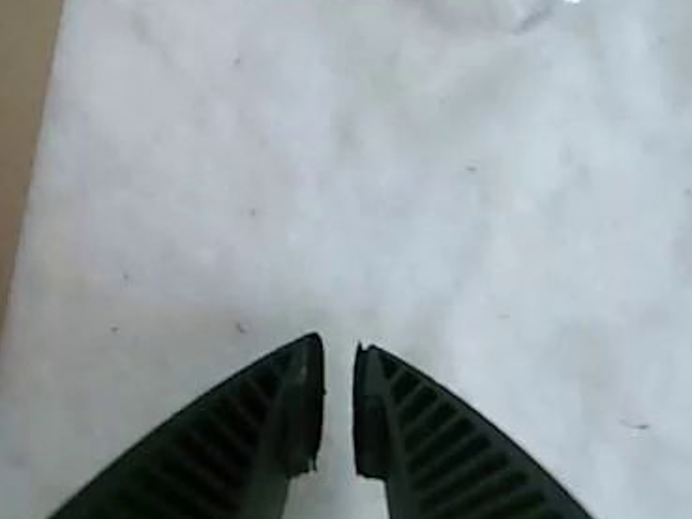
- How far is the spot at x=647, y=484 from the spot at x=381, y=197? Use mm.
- 81 mm
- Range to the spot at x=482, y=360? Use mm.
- 175 mm
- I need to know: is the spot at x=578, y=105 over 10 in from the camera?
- no
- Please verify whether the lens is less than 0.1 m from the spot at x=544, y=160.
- no
